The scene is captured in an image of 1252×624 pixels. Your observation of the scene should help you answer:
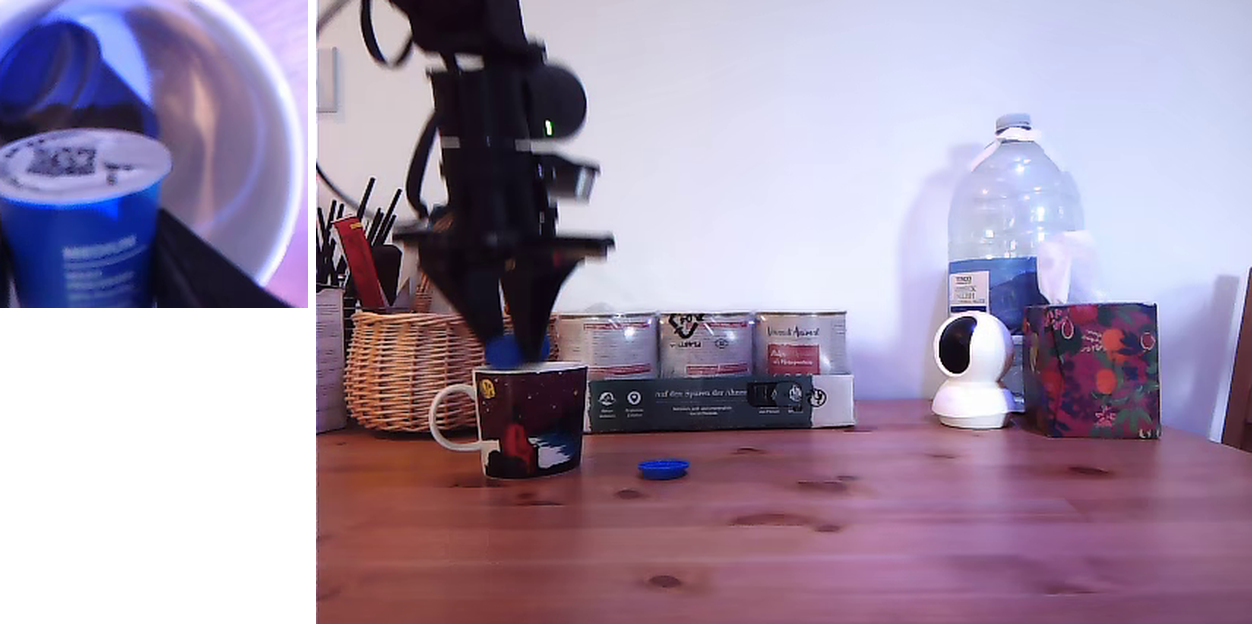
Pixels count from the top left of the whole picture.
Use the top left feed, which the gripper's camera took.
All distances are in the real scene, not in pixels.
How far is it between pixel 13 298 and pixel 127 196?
42 mm

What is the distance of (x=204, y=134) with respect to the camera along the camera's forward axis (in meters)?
0.20

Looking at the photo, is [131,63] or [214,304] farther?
[131,63]

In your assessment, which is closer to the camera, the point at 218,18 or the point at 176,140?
the point at 218,18

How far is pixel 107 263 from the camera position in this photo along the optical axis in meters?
0.11

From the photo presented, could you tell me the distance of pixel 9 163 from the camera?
12.0 centimetres

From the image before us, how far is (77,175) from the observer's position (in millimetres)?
112

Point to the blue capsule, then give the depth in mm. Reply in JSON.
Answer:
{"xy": [80, 256], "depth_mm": 107}

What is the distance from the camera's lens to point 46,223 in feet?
0.34

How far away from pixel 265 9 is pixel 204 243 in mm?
106

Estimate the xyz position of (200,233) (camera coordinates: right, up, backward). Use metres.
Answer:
(0.011, -0.019, -0.167)

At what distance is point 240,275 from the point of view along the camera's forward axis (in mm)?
107

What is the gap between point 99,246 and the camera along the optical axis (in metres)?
0.11

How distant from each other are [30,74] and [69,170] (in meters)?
0.05

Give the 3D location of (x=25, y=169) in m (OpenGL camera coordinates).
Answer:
(-0.023, -0.003, -0.117)

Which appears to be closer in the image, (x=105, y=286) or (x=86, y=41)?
(x=105, y=286)

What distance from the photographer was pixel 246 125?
6.06 inches

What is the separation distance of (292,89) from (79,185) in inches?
4.67
